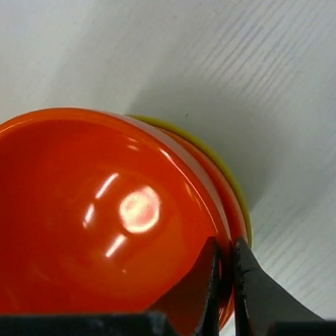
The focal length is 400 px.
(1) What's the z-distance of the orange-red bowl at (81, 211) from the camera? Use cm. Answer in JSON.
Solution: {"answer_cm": 19.8}
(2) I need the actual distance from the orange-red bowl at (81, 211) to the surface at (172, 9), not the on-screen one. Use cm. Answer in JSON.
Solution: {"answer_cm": 11.3}
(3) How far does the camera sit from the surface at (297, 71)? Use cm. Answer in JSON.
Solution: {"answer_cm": 20.1}
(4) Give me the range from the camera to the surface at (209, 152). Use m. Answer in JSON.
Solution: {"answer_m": 0.223}
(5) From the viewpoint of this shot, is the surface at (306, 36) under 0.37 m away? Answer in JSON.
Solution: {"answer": true}
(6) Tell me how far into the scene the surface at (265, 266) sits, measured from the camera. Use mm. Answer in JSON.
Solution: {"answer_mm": 233}
